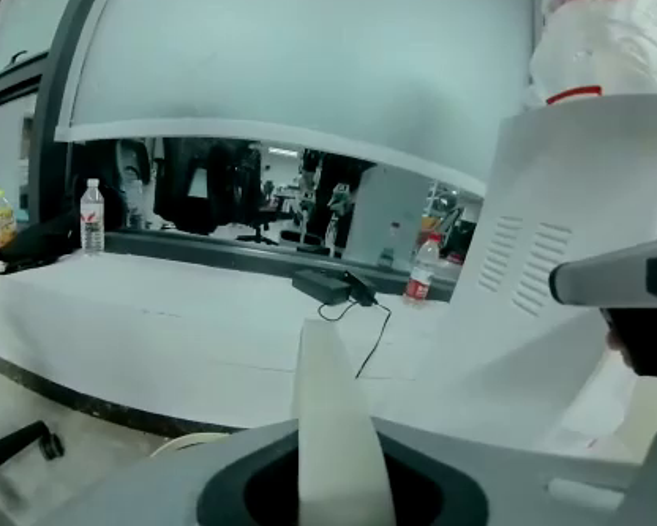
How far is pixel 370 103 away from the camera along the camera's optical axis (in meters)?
0.661

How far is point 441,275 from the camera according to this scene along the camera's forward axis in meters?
0.902

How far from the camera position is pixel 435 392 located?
0.395 meters

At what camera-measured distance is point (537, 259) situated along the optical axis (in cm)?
25.2

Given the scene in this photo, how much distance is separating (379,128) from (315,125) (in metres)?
0.192

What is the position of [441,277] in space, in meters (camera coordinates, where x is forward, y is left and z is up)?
(0.892, -0.449, -0.048)

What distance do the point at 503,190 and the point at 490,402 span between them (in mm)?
331

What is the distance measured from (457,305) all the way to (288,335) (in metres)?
0.319

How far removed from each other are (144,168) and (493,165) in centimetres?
101.8

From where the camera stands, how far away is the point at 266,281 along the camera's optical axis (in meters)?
0.624

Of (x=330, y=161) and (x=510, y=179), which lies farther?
(x=330, y=161)

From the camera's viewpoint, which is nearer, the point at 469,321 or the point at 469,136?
the point at 469,321

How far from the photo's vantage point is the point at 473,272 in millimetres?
376

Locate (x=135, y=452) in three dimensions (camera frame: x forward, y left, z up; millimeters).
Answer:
(385, 499, -455)

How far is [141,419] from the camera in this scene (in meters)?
0.437

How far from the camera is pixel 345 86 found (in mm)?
642

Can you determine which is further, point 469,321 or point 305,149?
point 305,149
